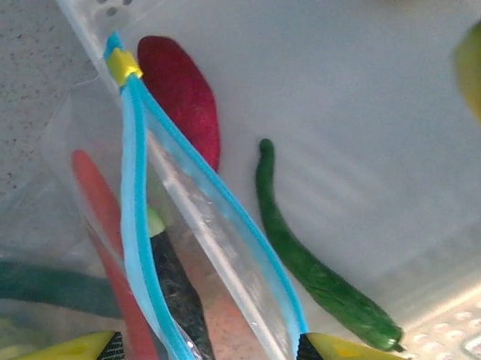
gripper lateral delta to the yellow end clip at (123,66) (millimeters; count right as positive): -37
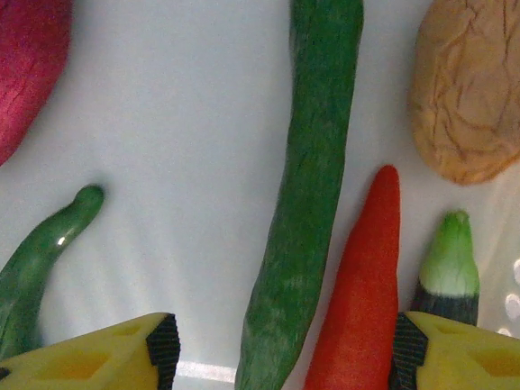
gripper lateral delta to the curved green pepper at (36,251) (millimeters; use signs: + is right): -102
